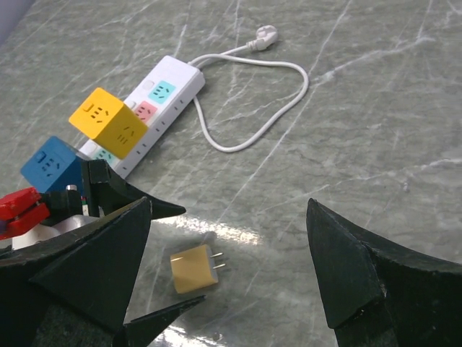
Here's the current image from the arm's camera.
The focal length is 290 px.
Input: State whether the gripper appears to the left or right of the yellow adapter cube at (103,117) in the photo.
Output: right
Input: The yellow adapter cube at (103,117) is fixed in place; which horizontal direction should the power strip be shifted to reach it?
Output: left
